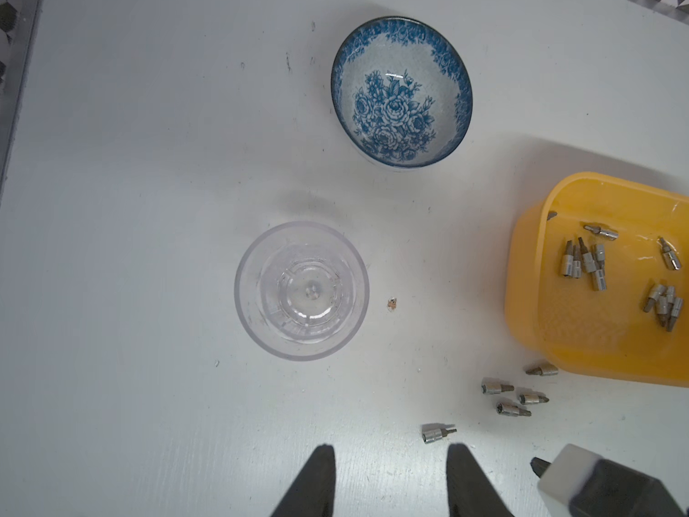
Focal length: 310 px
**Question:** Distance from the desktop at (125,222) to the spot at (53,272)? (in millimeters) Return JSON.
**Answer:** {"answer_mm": 65}

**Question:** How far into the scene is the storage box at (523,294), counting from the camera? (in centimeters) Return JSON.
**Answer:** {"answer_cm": 26.0}

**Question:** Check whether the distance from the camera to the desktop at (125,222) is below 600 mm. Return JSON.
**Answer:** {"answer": true}

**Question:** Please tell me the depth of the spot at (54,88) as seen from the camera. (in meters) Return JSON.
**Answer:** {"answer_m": 0.276}

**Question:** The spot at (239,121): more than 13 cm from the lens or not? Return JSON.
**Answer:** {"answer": true}

